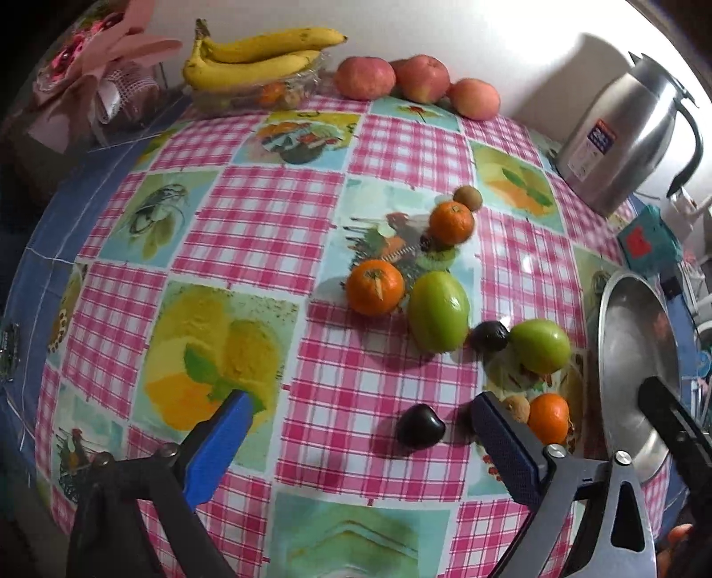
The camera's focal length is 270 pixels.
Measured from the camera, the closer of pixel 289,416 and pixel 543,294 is pixel 289,416.
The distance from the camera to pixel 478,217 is 8.7 in.
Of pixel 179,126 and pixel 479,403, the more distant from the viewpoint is pixel 179,126.
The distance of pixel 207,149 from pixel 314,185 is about 5.9 in.
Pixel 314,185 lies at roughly 8.6 in from the camera.
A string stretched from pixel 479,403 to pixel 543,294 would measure 6.3 in.
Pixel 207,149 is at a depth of 9.0 in.
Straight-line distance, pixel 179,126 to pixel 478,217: 16.0 in.
